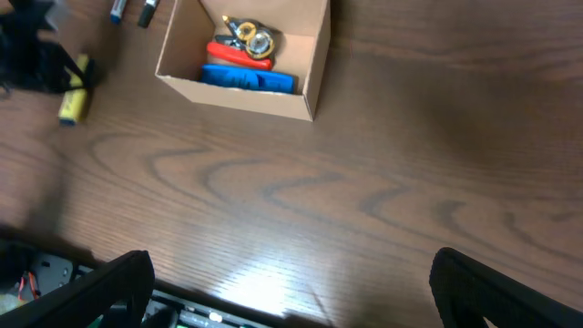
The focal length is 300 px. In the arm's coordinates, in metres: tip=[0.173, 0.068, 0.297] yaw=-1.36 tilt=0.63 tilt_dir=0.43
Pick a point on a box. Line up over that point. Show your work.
Box: at (298, 17)
Spot straight below the gripper: (326, 230)
Error right in the picture ≈ -0.031 m
Error up in the picture ≈ 0.288 m
Picture right, in the arm's axes = (cos(yaw), sin(yaw)) = (cos(-1.36), sin(-1.36)) = (0.209, -0.978)
Picture up, in the arm's axes = (-sin(yaw), cos(yaw)) = (0.978, 0.209)
Move = error right * picture right + error up * picture up = -0.031 * (0.209, -0.978) + 0.288 * (0.978, 0.209) = (0.275, 0.091) m
New position = tip + move = (0.173, 0.068) + (0.275, 0.091) = (0.448, 0.159) m
Length of the move = sqrt(0.275^2 + 0.091^2) = 0.290 m
Already lined up (within 0.02 m)? 0.290 >= 0.02, so no
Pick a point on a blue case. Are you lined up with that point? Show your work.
Blue case: at (230, 76)
Spot straight below the gripper: (326, 230)
Error right in the picture ≈ -0.131 m
Error up in the picture ≈ 0.213 m
Picture right, in the arm's axes = (cos(yaw), sin(yaw)) = (cos(-1.36), sin(-1.36)) = (0.209, -0.978)
Picture up, in the arm's axes = (-sin(yaw), cos(yaw)) = (0.978, 0.209)
Move = error right * picture right + error up * picture up = -0.131 * (0.209, -0.978) + 0.213 * (0.978, 0.209) = (0.181, 0.173) m
New position = tip + move = (0.173, 0.068) + (0.181, 0.173) = (0.354, 0.241) m
Length of the move = sqrt(0.181^2 + 0.173^2) = 0.250 m
Lined up (within 0.02 m)? 0.250 >= 0.02, so no
